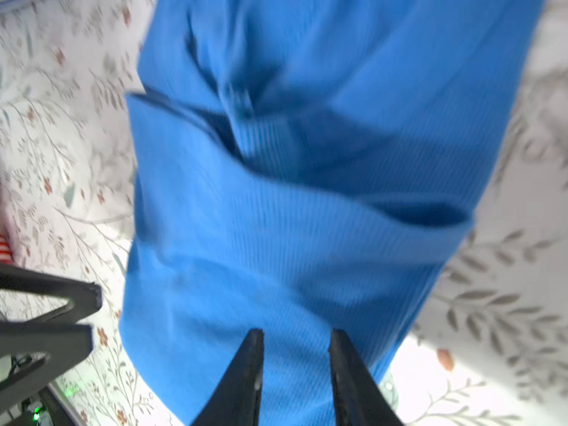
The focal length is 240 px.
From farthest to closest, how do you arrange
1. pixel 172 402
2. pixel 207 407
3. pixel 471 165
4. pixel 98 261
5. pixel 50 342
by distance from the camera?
pixel 98 261 → pixel 172 402 → pixel 50 342 → pixel 471 165 → pixel 207 407

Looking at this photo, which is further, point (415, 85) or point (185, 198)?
point (185, 198)

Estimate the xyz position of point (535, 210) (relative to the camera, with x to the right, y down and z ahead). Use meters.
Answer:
(0.087, -0.001, 0.077)

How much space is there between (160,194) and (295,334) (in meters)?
0.10

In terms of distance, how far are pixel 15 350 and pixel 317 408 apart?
125 mm

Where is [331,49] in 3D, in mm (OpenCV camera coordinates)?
(19, -62, 94)

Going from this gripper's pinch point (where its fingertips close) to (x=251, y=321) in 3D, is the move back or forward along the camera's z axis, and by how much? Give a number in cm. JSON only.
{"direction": "forward", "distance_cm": 2.4}

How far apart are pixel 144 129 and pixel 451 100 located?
149mm

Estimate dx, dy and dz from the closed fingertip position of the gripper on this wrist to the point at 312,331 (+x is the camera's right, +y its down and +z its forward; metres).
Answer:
(0.009, 0.000, 0.010)

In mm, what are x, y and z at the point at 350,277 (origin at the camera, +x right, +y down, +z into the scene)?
(28, 25, 98)

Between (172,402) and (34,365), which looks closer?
(34,365)

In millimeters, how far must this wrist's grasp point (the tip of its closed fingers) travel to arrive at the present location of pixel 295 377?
24

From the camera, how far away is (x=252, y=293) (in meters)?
0.12

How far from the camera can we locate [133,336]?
16.5cm

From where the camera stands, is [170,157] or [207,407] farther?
[170,157]

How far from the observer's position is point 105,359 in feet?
0.83

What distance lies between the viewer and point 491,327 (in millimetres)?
88

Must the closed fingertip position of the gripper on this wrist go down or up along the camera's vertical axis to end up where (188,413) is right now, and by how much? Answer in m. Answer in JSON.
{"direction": "down", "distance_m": 0.053}

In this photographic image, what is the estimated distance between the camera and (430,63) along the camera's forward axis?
0.272ft

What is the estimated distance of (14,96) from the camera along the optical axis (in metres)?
0.29

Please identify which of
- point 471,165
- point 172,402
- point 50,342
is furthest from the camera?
point 172,402

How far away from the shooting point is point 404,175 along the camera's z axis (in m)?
0.09

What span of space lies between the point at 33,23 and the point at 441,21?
1.181 feet

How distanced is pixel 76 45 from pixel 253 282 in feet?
0.82

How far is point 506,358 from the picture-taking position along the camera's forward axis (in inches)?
3.41

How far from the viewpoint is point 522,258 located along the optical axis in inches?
3.17
